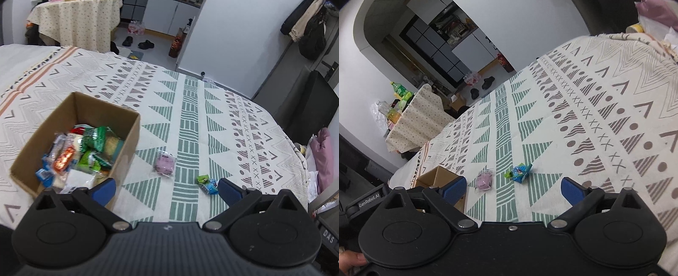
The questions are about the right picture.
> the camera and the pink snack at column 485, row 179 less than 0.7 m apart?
Yep
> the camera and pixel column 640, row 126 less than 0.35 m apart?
Yep
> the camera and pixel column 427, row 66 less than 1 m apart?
Nope
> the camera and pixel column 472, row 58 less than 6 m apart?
Yep
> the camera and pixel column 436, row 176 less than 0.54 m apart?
Yep
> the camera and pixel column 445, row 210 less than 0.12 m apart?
Yep
